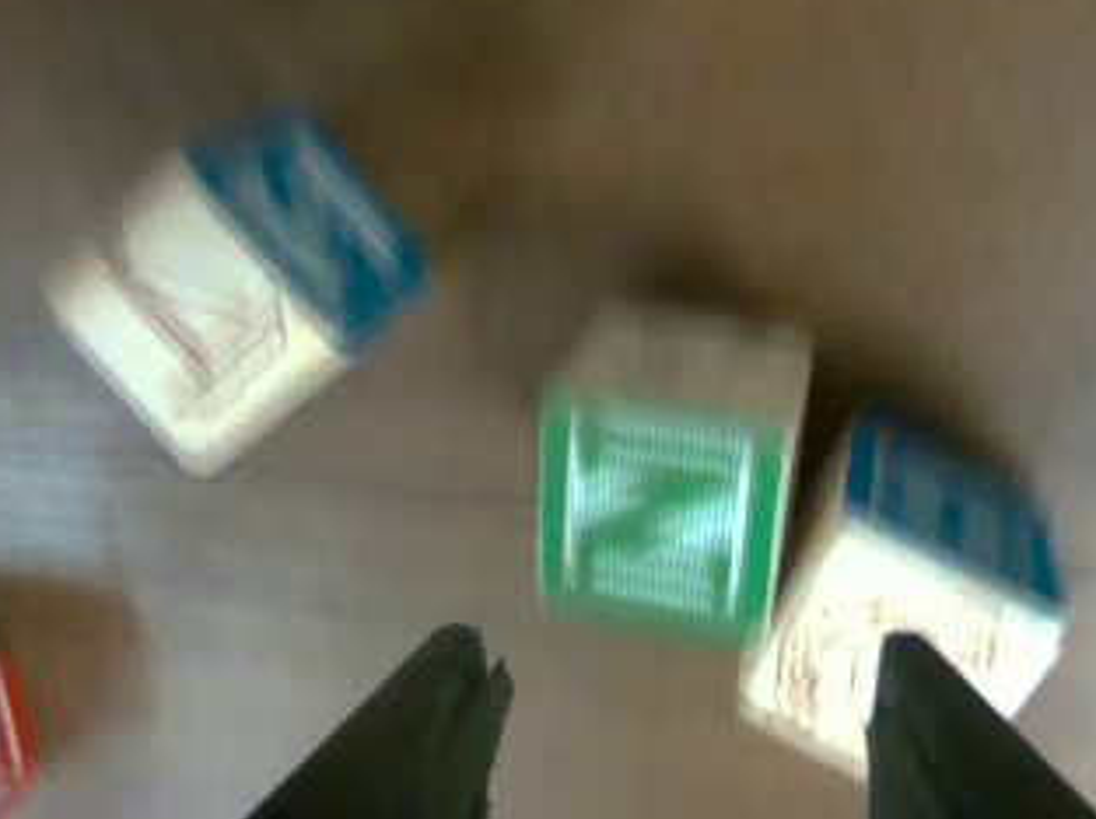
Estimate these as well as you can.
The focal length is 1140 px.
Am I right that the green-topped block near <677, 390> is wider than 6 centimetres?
No
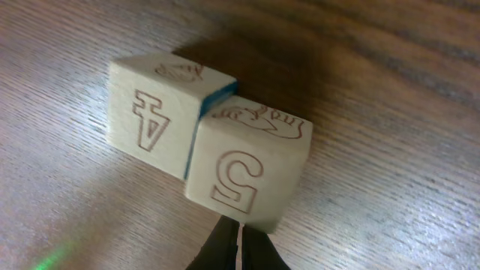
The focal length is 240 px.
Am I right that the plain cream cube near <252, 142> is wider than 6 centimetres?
No
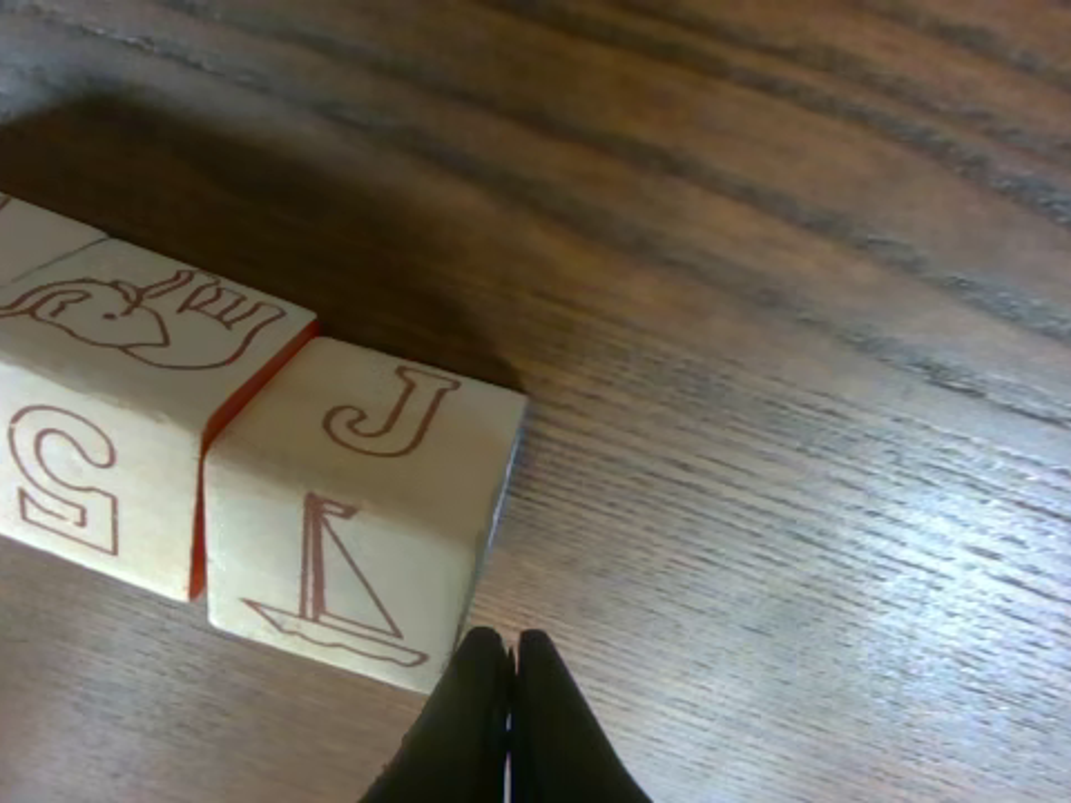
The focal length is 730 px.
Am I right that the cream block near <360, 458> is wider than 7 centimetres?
No
